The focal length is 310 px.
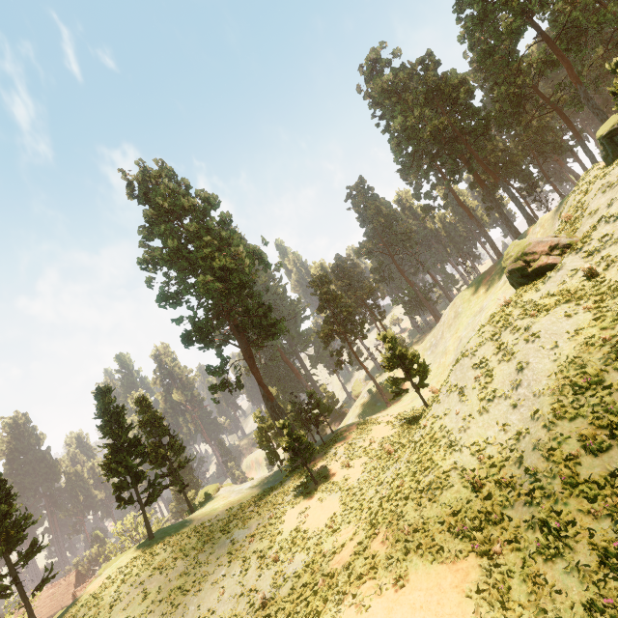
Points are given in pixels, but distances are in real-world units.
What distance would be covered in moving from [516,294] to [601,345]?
845cm

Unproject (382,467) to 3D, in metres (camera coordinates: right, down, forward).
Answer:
(5.10, 10.97, 21.34)

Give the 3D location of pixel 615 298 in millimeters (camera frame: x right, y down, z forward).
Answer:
(12480, -413, 12578)

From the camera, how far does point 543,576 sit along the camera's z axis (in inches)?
328

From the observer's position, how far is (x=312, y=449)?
26.5m

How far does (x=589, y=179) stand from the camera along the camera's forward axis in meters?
24.2

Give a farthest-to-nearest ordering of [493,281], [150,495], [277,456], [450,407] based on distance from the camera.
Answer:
[493,281]
[277,456]
[150,495]
[450,407]

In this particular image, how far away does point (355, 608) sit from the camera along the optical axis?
11.6m

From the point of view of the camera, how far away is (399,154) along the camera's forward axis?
1966 inches

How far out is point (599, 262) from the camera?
1505 cm

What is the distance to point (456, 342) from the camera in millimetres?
42312

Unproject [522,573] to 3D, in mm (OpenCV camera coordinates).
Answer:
(6046, 7465, 8734)

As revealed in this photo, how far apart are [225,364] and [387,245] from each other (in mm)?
49815

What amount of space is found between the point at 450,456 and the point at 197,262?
32840mm

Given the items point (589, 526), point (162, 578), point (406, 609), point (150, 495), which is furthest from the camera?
point (150, 495)

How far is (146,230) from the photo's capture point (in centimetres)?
3731

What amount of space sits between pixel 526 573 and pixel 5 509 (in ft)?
120

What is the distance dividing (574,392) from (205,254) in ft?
107

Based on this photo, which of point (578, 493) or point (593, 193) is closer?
point (578, 493)

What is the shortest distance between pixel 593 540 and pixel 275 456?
3371cm

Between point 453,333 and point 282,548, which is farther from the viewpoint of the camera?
point 453,333

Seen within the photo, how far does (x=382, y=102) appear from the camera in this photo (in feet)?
176

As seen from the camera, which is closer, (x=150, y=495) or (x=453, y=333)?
(x=150, y=495)
